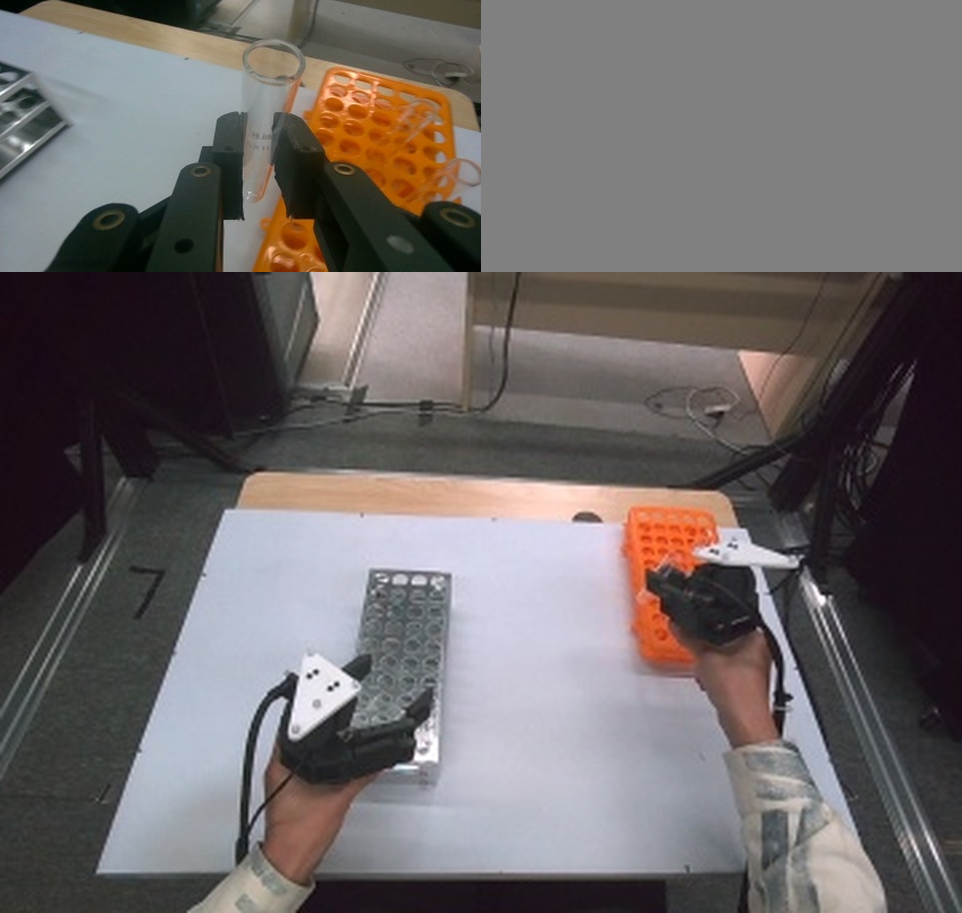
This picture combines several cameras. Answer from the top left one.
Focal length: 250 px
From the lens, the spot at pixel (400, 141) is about 21.2 cm away.
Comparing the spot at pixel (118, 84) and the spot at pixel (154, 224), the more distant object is the spot at pixel (118, 84).
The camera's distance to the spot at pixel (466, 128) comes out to 31.4 cm.
